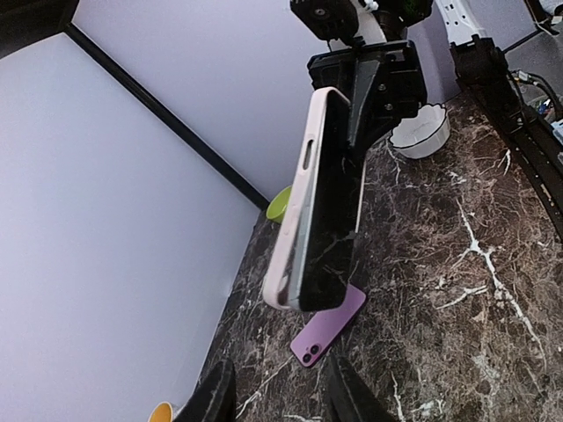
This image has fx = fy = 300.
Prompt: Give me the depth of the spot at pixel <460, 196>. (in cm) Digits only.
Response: 41

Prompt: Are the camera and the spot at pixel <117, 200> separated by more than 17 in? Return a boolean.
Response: True

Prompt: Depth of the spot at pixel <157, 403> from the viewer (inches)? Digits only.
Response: 21

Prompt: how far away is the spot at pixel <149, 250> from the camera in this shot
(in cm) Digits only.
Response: 70

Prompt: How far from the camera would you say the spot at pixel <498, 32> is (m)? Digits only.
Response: 0.50

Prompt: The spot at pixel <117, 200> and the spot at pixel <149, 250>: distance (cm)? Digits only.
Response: 15

